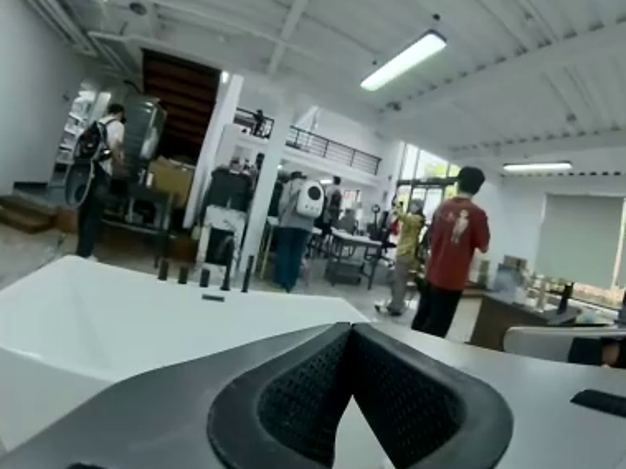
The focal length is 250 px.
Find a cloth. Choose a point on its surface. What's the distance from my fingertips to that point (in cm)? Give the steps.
Where the fingertips would meet: at (363, 314), depth ~ 11.0 cm
Cloth: at (461, 225), depth ~ 157.5 cm
Ahead = object depth - fingertip depth = 157.5 - 11.0 = 146.5 cm
Right of the fingertips ~ 75.7 cm
Down from the fingertips ~ 12.1 cm
Total distance = sqrt(ahead**2 + right**2 + down**2) = sqrt(146.5**2 + 75.7**2 + 12.1**2) = 165.3 cm
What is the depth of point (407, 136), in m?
4.382
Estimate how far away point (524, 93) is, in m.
2.467
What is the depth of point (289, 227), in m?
2.994
